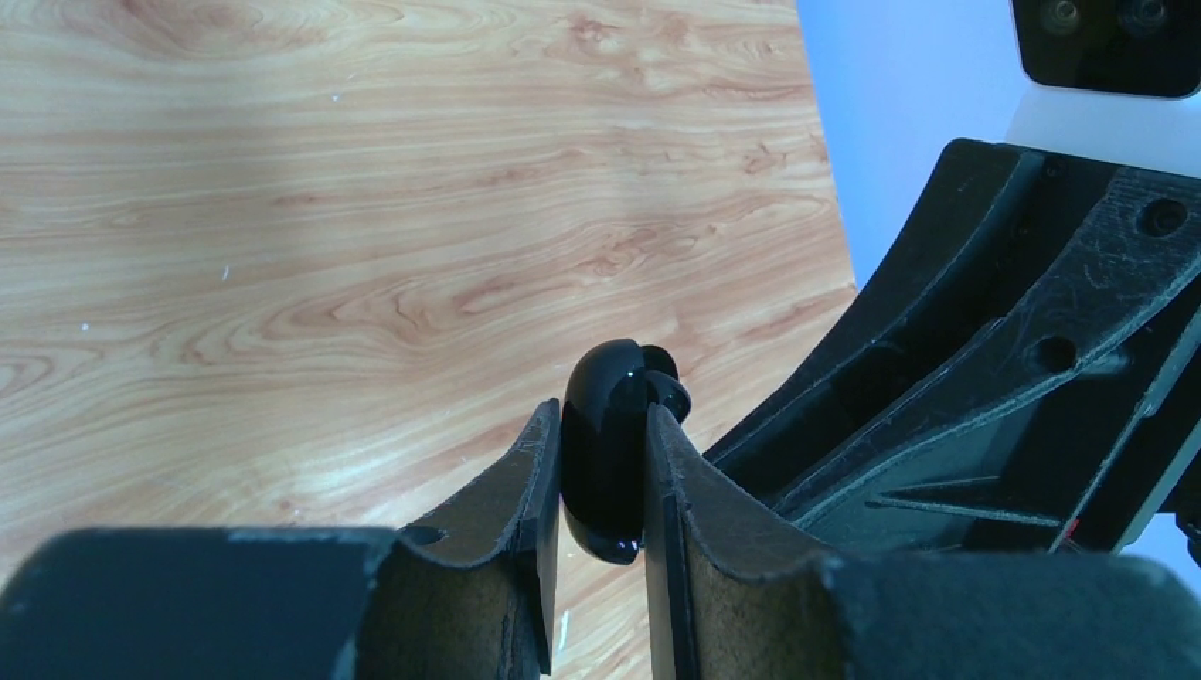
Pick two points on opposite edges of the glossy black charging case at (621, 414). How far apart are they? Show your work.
Actual size ≈ 4.9 cm
Edges: (576, 540), (647, 346)
Size in pixels = √((647 − 576)² + (540 − 346)²) = 207 px
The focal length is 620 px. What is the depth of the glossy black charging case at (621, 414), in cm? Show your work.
Distance from the camera = focal length × actual size / size in pixels = 620 × 4.9 / 207 = 14.7 cm
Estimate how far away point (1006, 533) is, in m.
0.142
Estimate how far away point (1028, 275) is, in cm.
14.7
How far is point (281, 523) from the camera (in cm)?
33.3
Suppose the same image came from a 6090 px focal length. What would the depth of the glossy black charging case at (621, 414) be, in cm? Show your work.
Distance from the camera = focal length × actual size / size in pixels = 6090 × 4.9 / 207 = 144.2 cm
